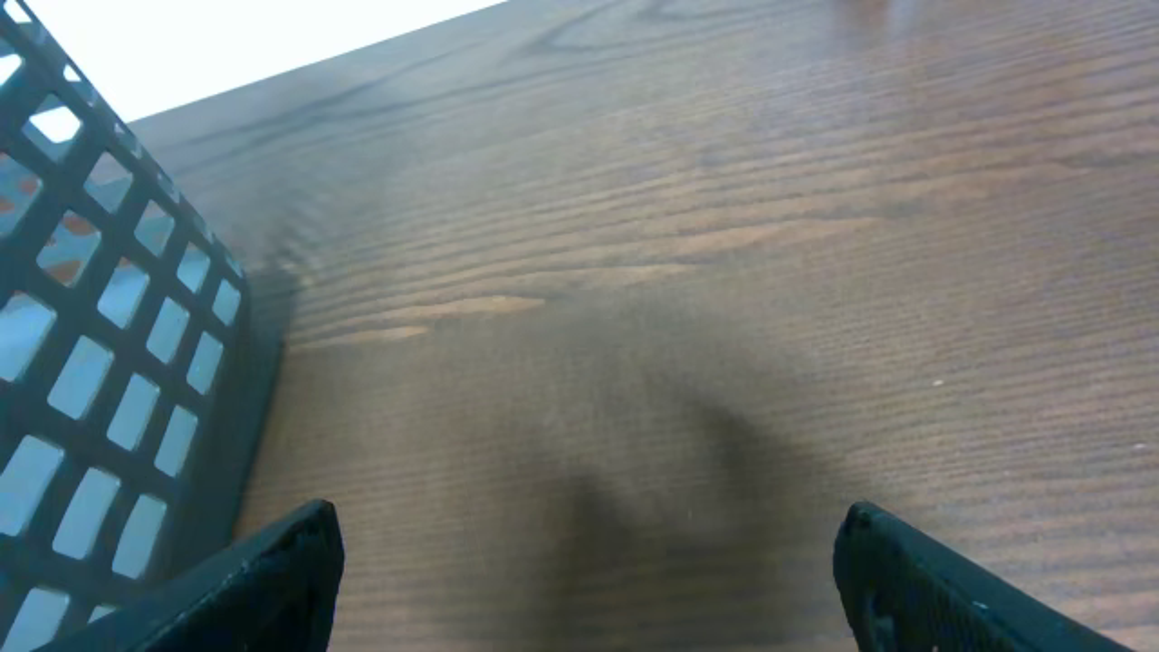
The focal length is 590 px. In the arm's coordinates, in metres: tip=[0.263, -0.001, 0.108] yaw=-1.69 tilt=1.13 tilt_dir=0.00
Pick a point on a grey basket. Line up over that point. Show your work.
Grey basket: at (138, 355)
Where the gripper would land: below the image
Gap right in the image ≈ -0.170 m
Gap up in the image ≈ 0.086 m
Image right, in the arm's axes = (cos(yaw), sin(yaw)) = (cos(-1.69), sin(-1.69)) = (-0.119, -0.993)
Image up, in the arm's axes = (-sin(yaw), cos(yaw)) = (0.993, -0.119)
Move = gap right * image right + gap up * image up = -0.170 * (-0.119, -0.993) + 0.086 * (0.993, -0.119) = (0.106, 0.159) m
New position = tip + move = (0.263, -0.001) + (0.106, 0.159) = (0.369, 0.158) m
Distance to move = sqrt(0.106^2 + 0.159^2) = 0.191 m
Lined up to begin with (within 0.02 m)? 0.191 >= 0.02, so no
